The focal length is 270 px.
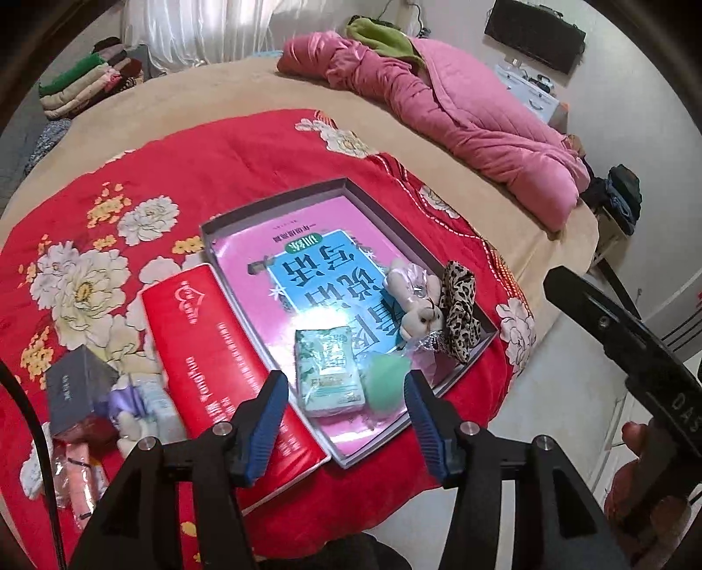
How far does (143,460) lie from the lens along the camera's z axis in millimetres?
53

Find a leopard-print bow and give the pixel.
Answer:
[458,307]

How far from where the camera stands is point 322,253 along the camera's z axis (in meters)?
0.32

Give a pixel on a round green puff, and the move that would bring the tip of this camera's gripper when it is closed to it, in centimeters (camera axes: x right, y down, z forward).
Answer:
(385,386), offset (3.2, 3.3, 9.0)

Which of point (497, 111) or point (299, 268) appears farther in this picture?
point (497, 111)

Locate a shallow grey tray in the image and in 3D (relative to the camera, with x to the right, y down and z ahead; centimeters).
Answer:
(272, 202), at (-10.0, -13.7, 32.7)

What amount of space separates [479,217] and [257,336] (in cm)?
43.3

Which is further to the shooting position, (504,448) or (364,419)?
(364,419)

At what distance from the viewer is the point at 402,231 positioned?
33.6 centimetres

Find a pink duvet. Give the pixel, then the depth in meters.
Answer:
[460,109], 0.538 meters

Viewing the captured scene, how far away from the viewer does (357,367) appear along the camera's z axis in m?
0.23

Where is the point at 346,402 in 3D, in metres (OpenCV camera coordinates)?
(-0.001, 0.080, 0.215)

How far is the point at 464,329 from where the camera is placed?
245 mm

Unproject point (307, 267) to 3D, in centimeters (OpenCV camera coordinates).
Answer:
(-4.8, -4.5, 30.9)

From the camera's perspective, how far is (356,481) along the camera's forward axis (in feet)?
0.68

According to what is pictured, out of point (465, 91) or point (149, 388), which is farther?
point (465, 91)

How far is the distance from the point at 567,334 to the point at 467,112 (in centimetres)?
111.0

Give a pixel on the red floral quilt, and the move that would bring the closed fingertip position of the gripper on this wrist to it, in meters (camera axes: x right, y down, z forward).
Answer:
(176,167), offset (-0.313, -0.289, 0.239)

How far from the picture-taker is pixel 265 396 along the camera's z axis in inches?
3.86

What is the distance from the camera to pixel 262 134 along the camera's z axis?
43.9 cm

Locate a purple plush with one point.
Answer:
[125,404]

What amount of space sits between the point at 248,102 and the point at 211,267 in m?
0.69

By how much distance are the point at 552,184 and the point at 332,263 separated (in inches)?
20.83
